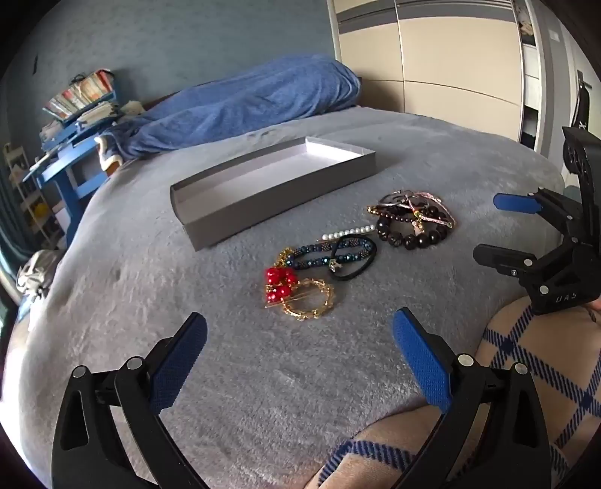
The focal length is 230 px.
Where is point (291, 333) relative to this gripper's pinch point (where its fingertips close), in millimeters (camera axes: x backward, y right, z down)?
(-19, -6, 23)

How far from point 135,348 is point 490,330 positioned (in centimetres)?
28.0

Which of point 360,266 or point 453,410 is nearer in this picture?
point 453,410

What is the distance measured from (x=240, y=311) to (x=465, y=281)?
0.611ft

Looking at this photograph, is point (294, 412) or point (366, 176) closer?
point (294, 412)

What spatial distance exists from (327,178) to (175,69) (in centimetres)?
182.0

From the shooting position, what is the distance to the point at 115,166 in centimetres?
75.9

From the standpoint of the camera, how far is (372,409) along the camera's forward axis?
0.102 meters

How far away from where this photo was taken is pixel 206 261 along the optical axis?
228 mm

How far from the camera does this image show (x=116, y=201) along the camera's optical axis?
17.92 inches

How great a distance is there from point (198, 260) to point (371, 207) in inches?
7.94

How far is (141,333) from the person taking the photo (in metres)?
0.158

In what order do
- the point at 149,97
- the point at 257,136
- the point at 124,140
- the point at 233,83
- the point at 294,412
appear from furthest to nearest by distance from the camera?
the point at 149,97 → the point at 233,83 → the point at 124,140 → the point at 257,136 → the point at 294,412

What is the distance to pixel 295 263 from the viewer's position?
0.665 feet

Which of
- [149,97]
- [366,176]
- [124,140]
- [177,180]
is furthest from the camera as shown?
[149,97]

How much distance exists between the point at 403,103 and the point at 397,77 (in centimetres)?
21.0

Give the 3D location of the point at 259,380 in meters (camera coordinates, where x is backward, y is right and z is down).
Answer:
(-0.125, -0.025, 0.081)

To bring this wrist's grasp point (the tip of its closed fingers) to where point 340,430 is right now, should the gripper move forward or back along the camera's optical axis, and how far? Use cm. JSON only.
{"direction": "back", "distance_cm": 3.5}

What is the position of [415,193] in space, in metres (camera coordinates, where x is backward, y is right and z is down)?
(-0.266, 0.148, -0.071)

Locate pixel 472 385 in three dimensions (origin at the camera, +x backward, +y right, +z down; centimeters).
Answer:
(-4.8, 5.4, 4.3)

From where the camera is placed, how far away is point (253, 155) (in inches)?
15.90

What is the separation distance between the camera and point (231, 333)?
155 mm

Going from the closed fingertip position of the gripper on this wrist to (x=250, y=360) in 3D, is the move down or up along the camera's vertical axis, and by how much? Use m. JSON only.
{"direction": "down", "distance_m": 0.038}

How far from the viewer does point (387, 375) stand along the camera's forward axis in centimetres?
11.4

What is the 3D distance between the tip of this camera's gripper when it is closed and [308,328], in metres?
0.028

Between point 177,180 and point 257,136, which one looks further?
point 257,136

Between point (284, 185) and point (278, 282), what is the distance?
13.0 centimetres
